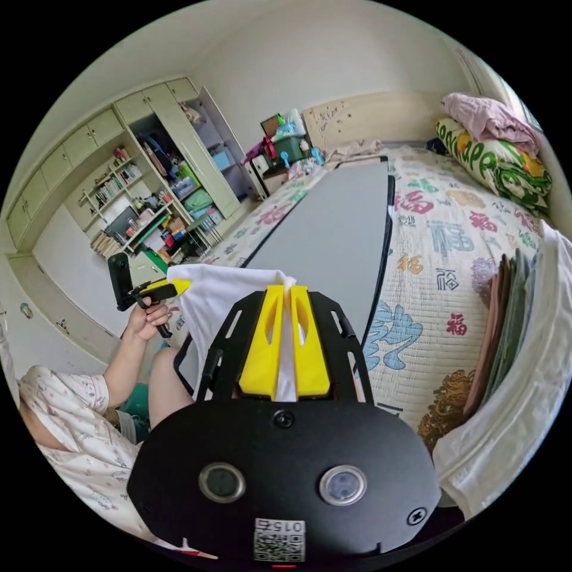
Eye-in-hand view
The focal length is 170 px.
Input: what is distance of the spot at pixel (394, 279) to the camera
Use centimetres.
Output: I'd estimate 37.7 centimetres.
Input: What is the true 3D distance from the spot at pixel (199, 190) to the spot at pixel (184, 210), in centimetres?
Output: About 44.1 centimetres.
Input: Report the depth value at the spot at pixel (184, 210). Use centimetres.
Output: About 210.9 centimetres.
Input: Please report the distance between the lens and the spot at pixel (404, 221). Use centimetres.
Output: The spot at pixel (404, 221) sits about 47.3 centimetres away.
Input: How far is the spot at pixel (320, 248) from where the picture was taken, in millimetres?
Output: Roughly 545 millimetres.
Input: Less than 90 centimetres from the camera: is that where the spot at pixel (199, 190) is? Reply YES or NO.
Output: NO
